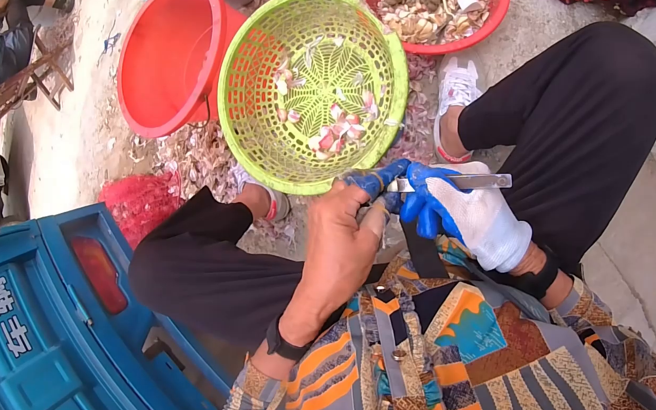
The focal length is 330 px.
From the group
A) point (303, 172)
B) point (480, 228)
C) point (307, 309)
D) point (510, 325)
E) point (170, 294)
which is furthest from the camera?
point (303, 172)

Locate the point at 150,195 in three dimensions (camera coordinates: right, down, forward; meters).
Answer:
(-0.639, -0.043, 1.046)

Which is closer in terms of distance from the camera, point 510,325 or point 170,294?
point 510,325

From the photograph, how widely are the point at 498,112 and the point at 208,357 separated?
2.470ft

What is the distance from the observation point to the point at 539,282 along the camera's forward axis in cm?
25.9

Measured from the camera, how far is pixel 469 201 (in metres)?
0.264

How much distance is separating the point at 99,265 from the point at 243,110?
1.654 ft

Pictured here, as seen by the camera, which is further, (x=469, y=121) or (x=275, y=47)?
(x=275, y=47)

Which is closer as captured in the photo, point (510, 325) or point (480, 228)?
point (510, 325)

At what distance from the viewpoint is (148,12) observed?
0.640 metres

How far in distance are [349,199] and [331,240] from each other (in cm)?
4.0

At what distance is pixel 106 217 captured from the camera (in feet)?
2.275

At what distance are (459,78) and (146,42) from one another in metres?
0.795

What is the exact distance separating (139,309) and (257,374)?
49.8 cm

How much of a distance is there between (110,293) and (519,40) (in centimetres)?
111.8

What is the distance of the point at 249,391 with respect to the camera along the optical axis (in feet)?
1.087

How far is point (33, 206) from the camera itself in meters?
1.577

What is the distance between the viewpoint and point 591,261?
1.891 ft

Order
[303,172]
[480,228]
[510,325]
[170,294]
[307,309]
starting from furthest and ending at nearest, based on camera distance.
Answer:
[303,172]
[170,294]
[307,309]
[480,228]
[510,325]

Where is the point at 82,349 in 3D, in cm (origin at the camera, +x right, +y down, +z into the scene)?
(-50.5, 27.0, 46.7)

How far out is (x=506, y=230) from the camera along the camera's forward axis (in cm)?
26.0

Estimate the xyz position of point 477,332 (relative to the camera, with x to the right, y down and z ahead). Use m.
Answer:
(0.120, 0.103, 0.229)

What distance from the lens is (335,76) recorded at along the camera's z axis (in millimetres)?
565
